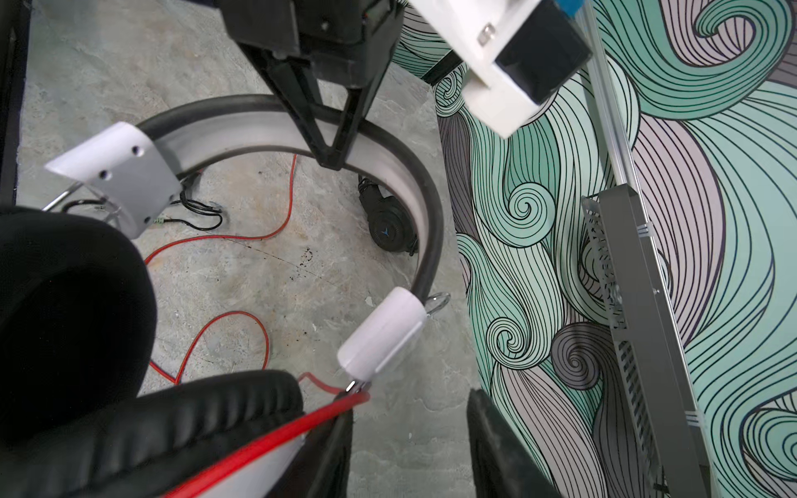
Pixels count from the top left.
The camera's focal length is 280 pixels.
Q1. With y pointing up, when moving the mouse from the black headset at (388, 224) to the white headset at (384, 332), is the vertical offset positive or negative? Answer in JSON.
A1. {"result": "negative"}

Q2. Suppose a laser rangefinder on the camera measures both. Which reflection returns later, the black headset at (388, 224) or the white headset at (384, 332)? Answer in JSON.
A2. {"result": "the black headset"}

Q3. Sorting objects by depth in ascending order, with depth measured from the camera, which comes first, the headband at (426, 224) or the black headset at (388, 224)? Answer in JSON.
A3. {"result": "the headband"}

